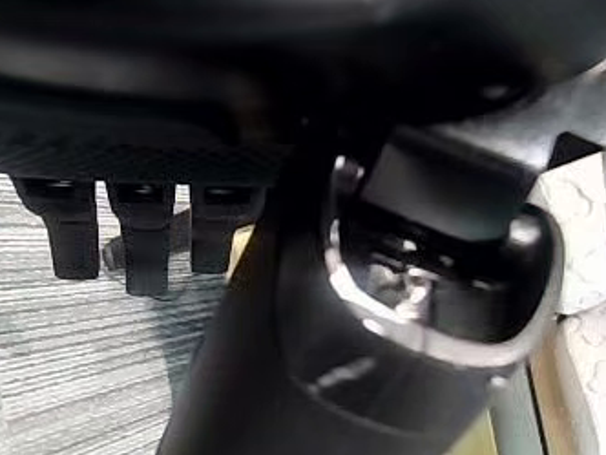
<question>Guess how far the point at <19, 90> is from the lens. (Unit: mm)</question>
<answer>54 millimetres</answer>
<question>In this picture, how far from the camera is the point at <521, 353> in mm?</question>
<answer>64 millimetres</answer>
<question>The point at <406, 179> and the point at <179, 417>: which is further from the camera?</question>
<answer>the point at <179, 417></answer>
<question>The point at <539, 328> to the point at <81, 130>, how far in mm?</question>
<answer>59 millimetres</answer>
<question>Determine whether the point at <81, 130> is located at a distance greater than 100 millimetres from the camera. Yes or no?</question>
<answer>no</answer>
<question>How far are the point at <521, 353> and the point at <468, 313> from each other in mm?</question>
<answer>7 millimetres</answer>
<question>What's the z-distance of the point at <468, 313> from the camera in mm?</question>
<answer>65 millimetres</answer>
